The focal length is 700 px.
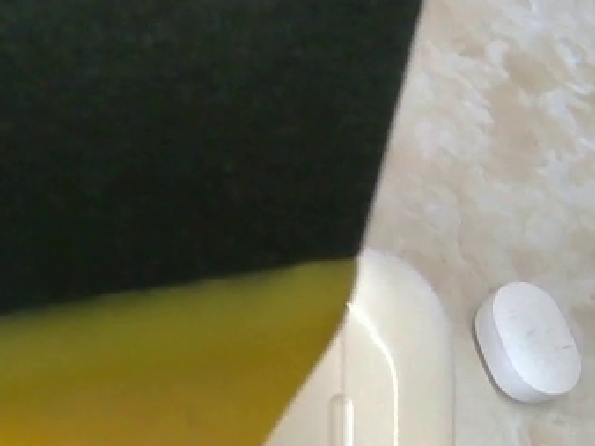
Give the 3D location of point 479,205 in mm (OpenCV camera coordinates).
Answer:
(104, -10, 410)

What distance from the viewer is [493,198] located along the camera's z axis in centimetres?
41.6

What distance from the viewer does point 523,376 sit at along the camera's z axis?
1.093ft

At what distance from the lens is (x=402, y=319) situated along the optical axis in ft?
0.26

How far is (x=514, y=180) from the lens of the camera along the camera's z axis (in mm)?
429

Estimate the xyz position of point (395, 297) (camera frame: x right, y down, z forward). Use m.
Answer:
(0.011, 0.009, 0.080)

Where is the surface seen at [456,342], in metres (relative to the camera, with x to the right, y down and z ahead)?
(0.081, 0.062, 0.360)

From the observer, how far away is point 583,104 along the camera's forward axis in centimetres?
48.0

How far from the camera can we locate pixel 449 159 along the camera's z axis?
16.61 inches

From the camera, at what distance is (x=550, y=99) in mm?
473

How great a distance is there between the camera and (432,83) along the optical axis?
449 mm

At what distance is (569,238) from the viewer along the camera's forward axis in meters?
0.42
